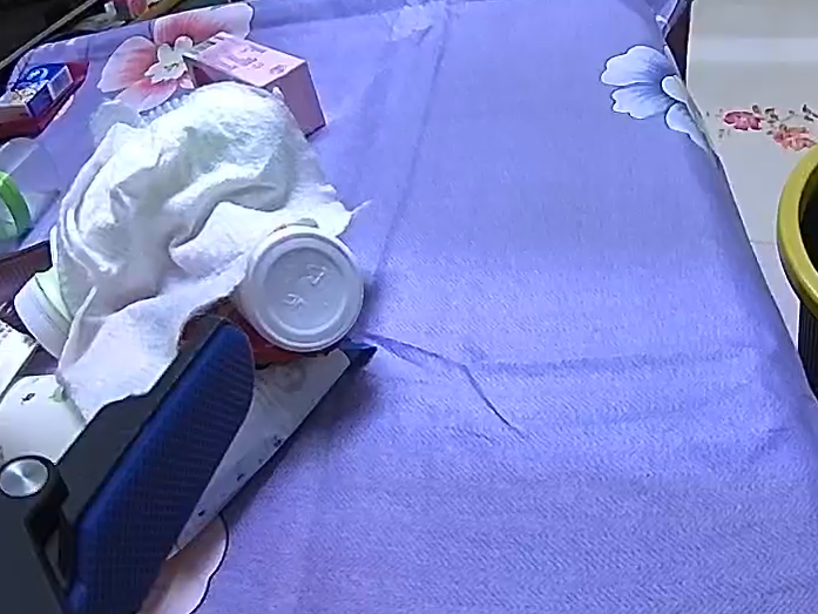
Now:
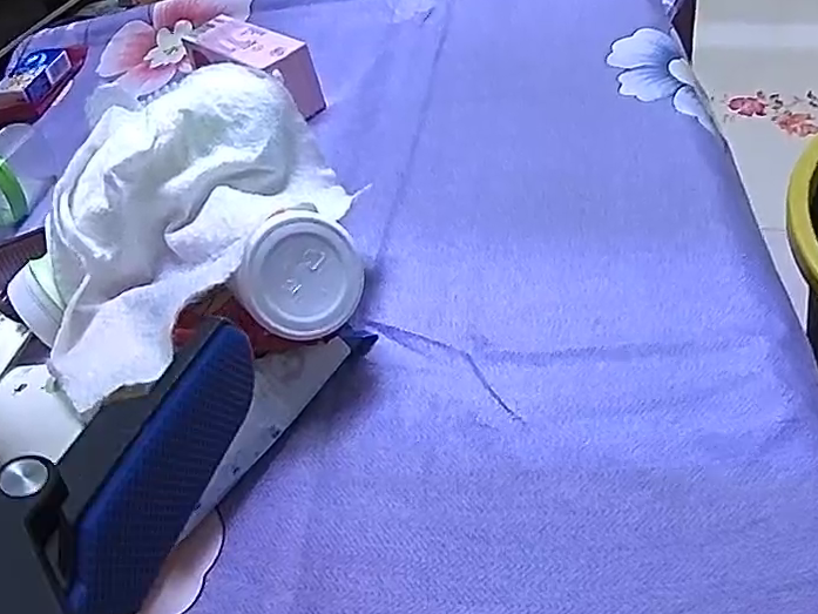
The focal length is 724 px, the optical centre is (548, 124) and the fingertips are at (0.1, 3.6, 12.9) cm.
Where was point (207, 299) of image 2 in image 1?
[210, 312]
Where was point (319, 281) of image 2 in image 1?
[320, 295]
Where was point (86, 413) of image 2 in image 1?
[88, 417]
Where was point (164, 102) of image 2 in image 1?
[168, 120]
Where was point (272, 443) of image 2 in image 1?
[275, 451]
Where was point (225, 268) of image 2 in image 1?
[229, 282]
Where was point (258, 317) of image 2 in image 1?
[262, 330]
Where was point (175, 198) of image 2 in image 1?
[179, 214]
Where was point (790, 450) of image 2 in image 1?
[778, 458]
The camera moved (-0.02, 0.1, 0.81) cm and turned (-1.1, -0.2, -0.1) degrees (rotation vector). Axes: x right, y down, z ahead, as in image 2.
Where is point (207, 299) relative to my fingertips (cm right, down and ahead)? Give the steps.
Match in image 1: (210, 312)
Lens distortion: too large to triangulate
Depth by eye ≈ 22.6 cm
Right of the camera ≈ -11.8 cm
Down from the camera ≈ 6.1 cm
From the fingertips = (right, down, depth) − fingertips = (-11.8, 6.1, 22.6) − (0.1, 3.6, 12.9) = (-11.9, 2.5, 9.7) cm
Between the fingers? no
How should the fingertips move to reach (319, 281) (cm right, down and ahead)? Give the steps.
Match in image 1: (320, 295)
Lens distortion: small
With the camera's turn undone = (320, 295) rotated by (1.1, 0.2, 0.1) degrees = (323, 280)
Shift in x = 323 − 319 = 4 px, too small to triangulate
Depth by eye ≈ 24.2 cm
Right of the camera ≈ -8.1 cm
Down from the camera ≈ 5.5 cm
From the fingertips = (right, down, depth) − fingertips = (-8.1, 5.5, 24.2) − (0.1, 3.6, 12.9) = (-8.2, 1.9, 11.3) cm
Between the fingers? no
